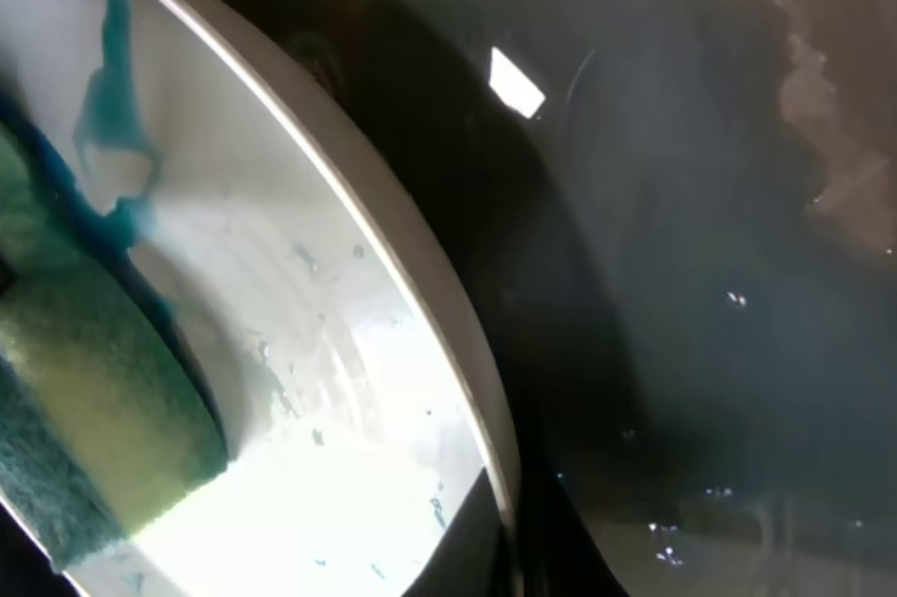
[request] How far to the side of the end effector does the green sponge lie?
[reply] 8.8 cm to the left
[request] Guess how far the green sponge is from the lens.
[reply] 11.7 cm
